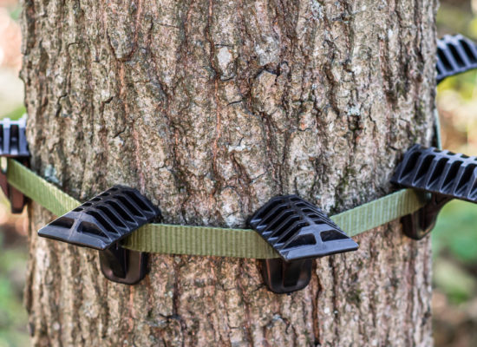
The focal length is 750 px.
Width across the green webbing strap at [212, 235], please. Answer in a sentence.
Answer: I'd say 2.3 cm.
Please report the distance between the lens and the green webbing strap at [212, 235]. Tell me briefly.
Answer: 69.0 cm, roughly.
